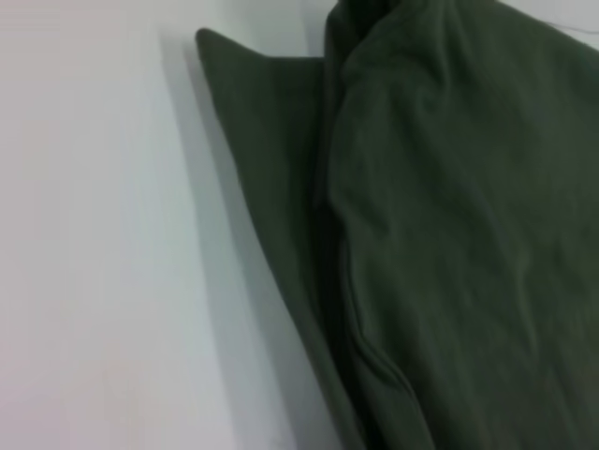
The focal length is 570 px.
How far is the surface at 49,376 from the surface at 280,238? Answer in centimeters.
Estimated: 9.5 cm.

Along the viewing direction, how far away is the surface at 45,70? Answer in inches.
The depth is 8.7 in.

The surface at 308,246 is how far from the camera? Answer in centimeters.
Roughly 23.1 cm from the viewpoint.

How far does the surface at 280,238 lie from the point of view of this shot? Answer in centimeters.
The camera is 22.7 cm from the surface at 280,238.

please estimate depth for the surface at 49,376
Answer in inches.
Depth: 6.9 in.

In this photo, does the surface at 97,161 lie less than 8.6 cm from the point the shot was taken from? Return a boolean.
False

